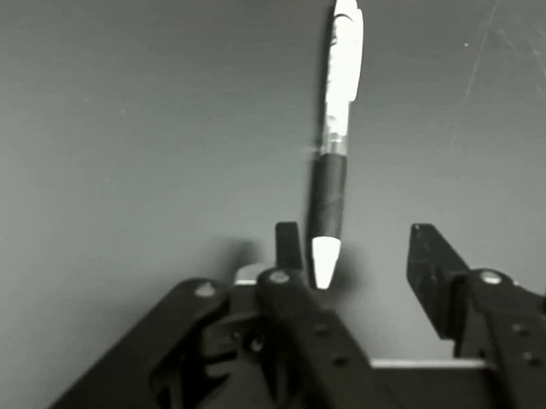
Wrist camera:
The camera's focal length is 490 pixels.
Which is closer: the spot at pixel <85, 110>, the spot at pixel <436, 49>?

The spot at pixel <85, 110>.

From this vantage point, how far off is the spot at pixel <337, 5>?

22.3 cm.

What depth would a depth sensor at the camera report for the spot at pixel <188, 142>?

19.7 cm.

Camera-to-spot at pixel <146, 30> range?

20.4 cm.

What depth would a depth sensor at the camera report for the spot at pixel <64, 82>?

19.0 cm.

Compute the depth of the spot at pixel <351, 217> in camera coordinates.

20.7 cm.

